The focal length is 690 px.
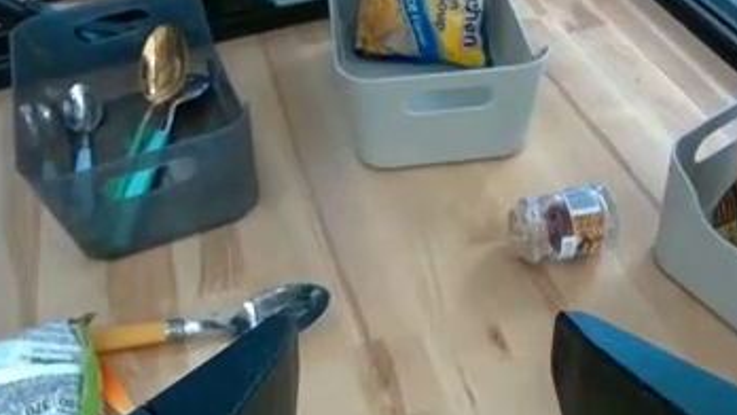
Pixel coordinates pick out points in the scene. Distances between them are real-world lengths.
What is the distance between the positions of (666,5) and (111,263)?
0.507 metres

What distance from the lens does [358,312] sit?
0.406 meters

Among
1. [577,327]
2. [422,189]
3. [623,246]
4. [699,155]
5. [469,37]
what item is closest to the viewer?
[577,327]

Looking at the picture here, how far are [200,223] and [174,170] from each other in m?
0.051

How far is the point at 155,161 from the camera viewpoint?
1.325 ft

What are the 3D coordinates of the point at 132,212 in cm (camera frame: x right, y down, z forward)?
(-14.4, 0.3, 42.2)

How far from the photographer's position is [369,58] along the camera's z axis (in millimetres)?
563

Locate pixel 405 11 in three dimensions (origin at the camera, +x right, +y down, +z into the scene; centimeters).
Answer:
(2.8, -14.8, 53.0)

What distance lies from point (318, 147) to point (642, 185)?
0.229 m

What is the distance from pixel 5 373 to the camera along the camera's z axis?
1.109 feet

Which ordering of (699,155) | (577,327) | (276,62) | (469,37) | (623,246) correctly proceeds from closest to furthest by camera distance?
(577,327) → (699,155) → (623,246) → (469,37) → (276,62)

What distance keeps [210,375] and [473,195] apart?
39.7 cm

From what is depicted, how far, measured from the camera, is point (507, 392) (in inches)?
14.28

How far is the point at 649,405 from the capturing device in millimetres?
82

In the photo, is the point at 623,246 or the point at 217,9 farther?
the point at 217,9

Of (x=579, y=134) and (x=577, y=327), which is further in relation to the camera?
(x=579, y=134)

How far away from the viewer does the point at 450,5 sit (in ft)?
1.719

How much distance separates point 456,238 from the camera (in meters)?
0.441

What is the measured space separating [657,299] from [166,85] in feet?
1.233

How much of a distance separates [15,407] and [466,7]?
398mm

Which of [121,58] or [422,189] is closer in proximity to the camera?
[422,189]

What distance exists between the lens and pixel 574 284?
1.342 ft

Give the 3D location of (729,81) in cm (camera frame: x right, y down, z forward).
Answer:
(28.1, -9.8, 53.5)
